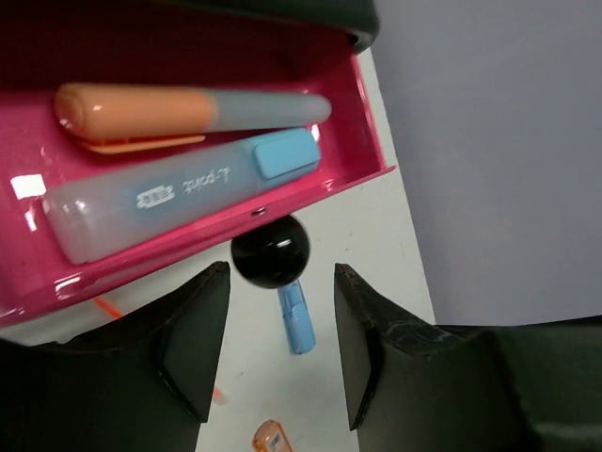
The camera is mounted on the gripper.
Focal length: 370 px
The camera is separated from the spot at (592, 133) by 46.0 cm.
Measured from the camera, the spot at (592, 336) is 3.4 cm away.
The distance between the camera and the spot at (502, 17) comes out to 48.7 cm.
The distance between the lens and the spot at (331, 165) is 20.3 cm.
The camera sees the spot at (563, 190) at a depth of 49.2 cm.
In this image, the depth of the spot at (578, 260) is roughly 50.1 cm.
